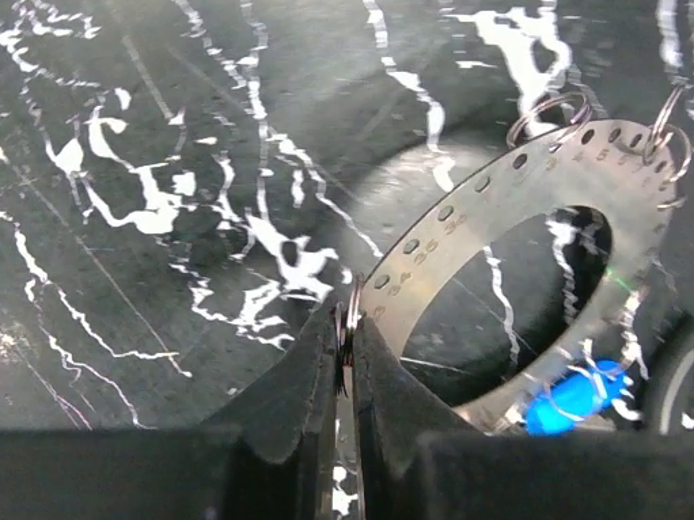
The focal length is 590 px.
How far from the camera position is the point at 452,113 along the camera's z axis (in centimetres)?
19.3

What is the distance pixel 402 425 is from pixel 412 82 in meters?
0.134

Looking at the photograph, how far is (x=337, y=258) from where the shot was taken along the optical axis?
0.205m

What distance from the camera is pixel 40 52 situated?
0.164m

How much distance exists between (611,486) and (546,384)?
0.225m

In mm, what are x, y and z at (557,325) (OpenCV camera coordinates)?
(85, 26, 235)

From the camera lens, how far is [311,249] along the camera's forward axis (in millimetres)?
202

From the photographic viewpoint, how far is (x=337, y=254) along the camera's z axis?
0.672 feet

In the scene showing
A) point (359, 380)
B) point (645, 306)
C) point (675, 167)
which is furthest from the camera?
point (645, 306)

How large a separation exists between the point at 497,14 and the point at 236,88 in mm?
85

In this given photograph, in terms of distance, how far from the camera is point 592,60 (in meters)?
0.196

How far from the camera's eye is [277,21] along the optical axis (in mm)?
173

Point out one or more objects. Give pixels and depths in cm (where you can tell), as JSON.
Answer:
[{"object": "blue-headed key", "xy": [573, 395], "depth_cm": 24.2}, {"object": "keyring", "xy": [469, 205]}]

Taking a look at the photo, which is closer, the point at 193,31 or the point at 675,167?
the point at 193,31

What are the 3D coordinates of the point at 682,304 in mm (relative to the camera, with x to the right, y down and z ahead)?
(141, 19, 244)

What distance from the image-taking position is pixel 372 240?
0.205 meters

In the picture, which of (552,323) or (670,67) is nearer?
(670,67)

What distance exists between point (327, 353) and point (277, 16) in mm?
108
